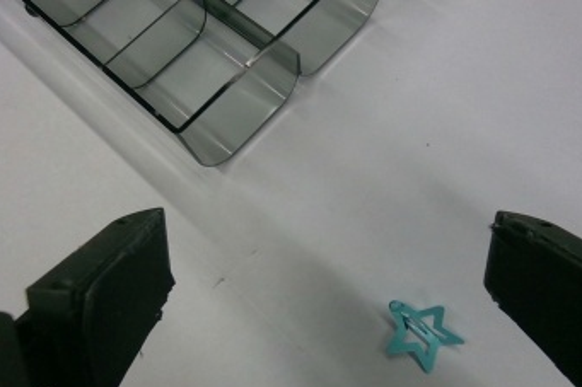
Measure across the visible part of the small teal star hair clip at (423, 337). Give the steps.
Physical span: about 2.6 cm
Opposite edges: (393, 334), (461, 342)
Span in pixels = sqrt((461 - 393)^2 + (342 - 334)^2) = 68 px
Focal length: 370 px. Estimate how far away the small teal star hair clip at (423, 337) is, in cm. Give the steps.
Depth = focal length * physical span / span in pixels = 370 * 2.6 / 68 = 14.1 cm
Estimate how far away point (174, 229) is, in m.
0.163
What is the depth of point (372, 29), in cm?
18.8
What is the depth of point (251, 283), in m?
0.154
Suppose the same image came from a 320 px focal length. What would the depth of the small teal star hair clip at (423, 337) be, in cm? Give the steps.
Depth = focal length * physical span / span in pixels = 320 * 2.6 / 68 = 12.2 cm
